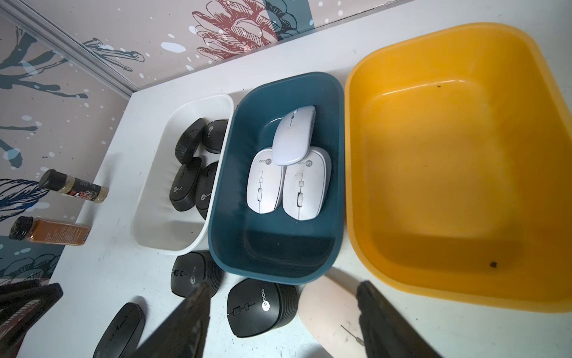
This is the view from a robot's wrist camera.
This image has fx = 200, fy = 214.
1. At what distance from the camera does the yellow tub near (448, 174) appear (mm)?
225 millimeters.
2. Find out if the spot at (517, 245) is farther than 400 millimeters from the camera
No.
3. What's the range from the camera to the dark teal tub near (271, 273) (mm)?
210 millimeters.
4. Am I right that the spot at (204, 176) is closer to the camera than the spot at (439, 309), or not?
No.
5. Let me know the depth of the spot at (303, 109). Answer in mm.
300 millimeters.
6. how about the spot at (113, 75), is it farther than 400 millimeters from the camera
Yes.
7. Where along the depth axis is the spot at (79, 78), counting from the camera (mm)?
577 millimeters.
